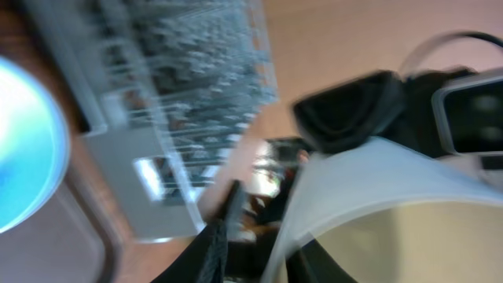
Distance from the claw tips to the glossy light blue bowl at (x=34, y=129) is estimated at 205 mm.
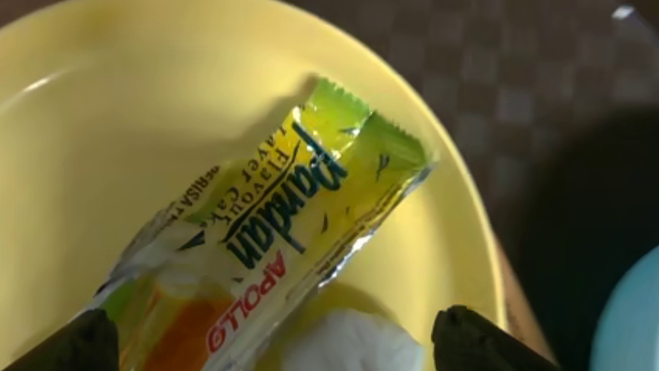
Distance from the claw tips to the crinkly green-and-yellow wrapper at (x=270, y=219) is estimated at 47 mm.
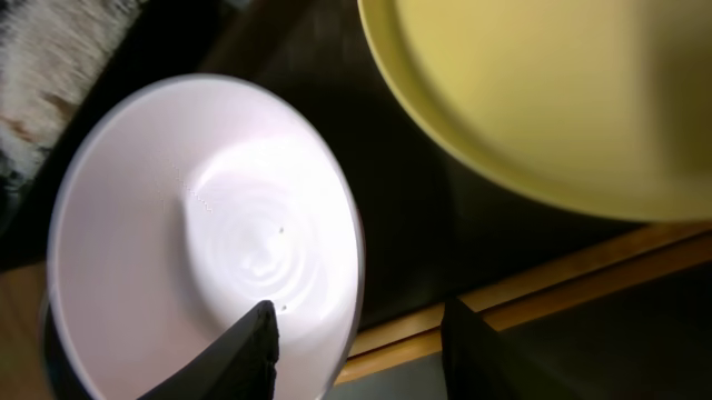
Distance from the claw tips to the yellow plate at (x=554, y=88) is estimated at 108 mm.
